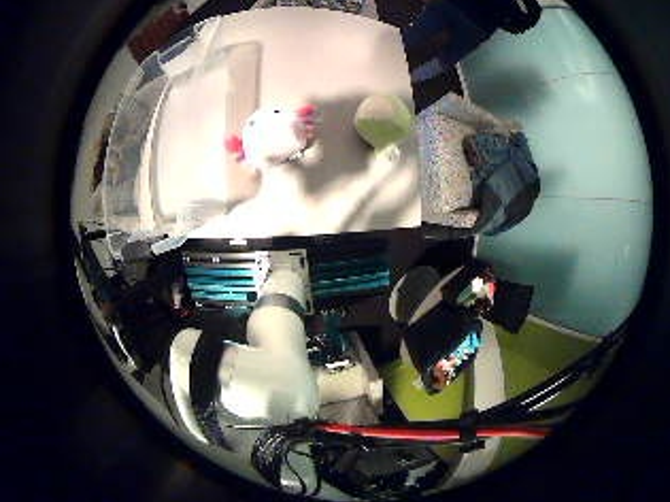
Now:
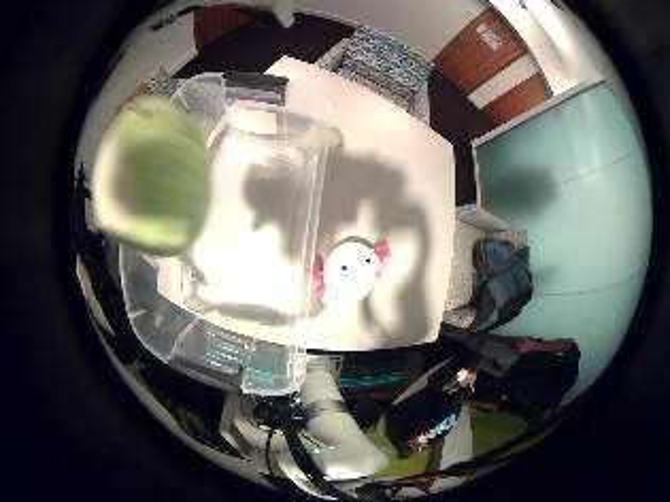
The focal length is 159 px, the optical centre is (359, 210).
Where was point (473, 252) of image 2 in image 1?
[464, 147]
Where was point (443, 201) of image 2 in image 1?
[390, 70]
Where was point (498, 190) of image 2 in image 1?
[487, 93]
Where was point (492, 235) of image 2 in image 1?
[483, 130]
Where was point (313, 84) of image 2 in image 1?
[234, 25]
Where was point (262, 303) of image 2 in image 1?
[202, 193]
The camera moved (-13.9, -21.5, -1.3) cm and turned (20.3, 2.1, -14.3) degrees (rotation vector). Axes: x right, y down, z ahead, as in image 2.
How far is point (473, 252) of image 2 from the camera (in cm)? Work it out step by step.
Match in image 1: (464, 147)
Lens distortion: too large to triangulate
Depth by eye ≈ 105.3 cm
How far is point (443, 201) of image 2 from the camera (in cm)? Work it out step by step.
Match in image 1: (390, 70)
Lens distortion: too large to triangulate
Depth by eye ≈ 54.7 cm
